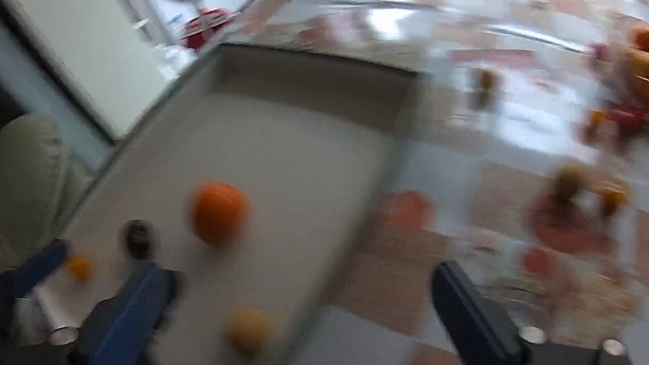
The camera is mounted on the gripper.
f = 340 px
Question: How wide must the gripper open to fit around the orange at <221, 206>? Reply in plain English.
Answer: From the image, the width of the orange at <221, 206> is estimated at 3.4 cm.

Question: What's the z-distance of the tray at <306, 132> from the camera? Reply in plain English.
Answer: The estimated depth of the tray at <306, 132> from the camera is 25.7 cm.

